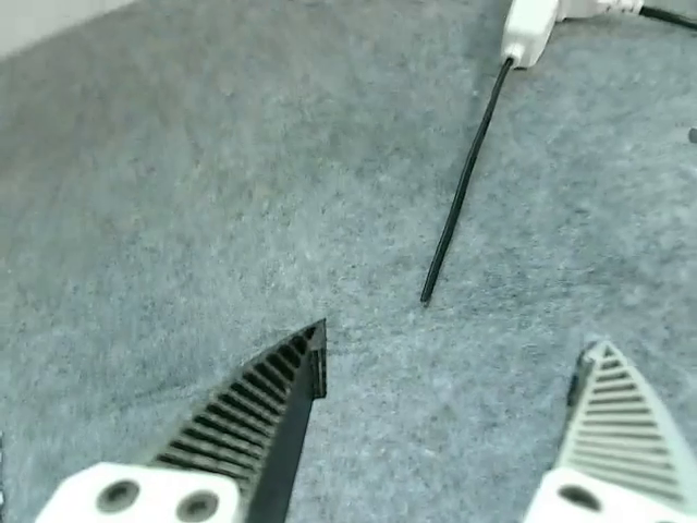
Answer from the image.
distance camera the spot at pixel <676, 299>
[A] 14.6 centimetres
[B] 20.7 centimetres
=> B
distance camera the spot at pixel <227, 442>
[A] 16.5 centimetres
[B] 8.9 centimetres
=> B
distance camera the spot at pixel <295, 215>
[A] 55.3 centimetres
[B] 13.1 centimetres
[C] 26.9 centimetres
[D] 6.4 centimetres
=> C
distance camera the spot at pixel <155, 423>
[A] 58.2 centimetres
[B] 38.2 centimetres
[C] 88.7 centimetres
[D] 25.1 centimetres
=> D
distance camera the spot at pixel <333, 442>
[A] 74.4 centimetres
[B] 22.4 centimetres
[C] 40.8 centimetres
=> B
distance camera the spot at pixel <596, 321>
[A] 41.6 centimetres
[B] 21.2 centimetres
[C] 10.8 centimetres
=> B
